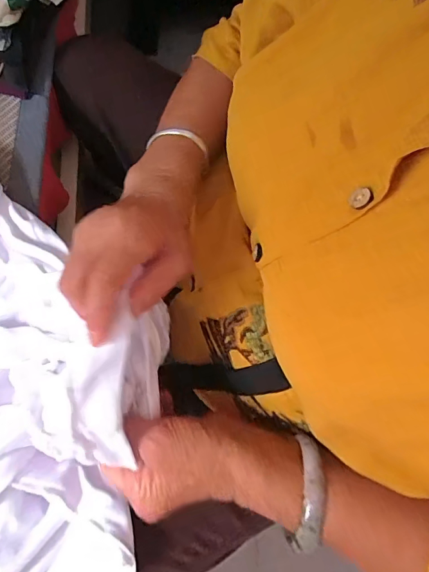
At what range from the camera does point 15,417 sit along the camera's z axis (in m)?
0.36

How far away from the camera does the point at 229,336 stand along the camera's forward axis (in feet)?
1.15

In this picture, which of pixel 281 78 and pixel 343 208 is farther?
pixel 281 78

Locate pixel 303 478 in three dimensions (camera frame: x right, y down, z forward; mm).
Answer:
(54, 125, 347)

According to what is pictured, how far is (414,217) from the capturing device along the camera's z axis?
0.701 feet

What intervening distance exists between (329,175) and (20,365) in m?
0.31

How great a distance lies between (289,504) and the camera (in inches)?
13.31

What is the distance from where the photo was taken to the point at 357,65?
224mm

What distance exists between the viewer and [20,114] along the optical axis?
0.41 m

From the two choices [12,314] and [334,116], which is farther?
[12,314]

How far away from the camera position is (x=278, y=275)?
0.874ft

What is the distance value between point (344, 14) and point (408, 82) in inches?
2.44

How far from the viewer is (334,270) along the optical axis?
241 millimetres

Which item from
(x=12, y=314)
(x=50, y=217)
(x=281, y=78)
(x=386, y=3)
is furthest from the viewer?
(x=50, y=217)

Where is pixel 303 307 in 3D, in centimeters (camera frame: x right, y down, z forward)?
(4.7, 0.6, 25.5)

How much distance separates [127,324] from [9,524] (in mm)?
232

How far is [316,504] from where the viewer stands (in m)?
0.33

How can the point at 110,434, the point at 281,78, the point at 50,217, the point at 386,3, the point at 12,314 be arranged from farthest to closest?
the point at 50,217
the point at 12,314
the point at 110,434
the point at 281,78
the point at 386,3

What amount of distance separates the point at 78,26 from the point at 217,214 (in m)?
0.54

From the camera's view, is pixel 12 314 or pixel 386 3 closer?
pixel 386 3

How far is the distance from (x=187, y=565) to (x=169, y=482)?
5.25 inches

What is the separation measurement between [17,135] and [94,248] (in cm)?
28.2

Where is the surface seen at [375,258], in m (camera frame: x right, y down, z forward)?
(0.078, -0.020, 0.227)
